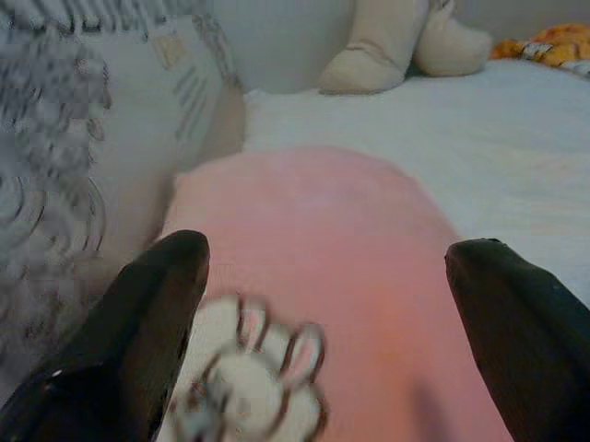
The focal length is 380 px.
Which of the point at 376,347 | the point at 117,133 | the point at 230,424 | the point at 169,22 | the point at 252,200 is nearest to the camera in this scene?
the point at 230,424

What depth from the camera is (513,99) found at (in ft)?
2.76

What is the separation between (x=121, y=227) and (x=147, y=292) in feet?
0.75

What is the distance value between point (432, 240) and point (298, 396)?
0.12 metres

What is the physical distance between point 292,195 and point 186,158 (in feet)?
0.89

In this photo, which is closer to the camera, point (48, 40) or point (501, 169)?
point (48, 40)

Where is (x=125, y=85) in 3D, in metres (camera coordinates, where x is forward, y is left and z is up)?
(0.352, 0.162, 0.130)

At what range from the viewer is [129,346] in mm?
60

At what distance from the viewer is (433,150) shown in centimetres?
65.5

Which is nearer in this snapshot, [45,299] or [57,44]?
[45,299]

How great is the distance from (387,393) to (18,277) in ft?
0.57

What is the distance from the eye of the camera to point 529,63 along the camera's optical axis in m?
1.12

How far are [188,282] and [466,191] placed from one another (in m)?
0.51

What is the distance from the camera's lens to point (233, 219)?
8.87 inches

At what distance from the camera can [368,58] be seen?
101.6 cm

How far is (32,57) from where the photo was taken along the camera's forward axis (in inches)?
9.13

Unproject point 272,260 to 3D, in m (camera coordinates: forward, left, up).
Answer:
(0.187, 0.012, -0.019)

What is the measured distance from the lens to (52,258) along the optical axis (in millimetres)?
200

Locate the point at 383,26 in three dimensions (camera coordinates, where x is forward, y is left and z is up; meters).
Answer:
(1.001, -0.231, 0.529)

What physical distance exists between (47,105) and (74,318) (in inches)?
5.20

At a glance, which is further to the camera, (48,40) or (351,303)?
(48,40)

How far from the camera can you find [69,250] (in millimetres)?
214

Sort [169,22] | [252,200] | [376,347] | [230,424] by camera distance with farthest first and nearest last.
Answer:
[169,22] > [252,200] > [376,347] > [230,424]
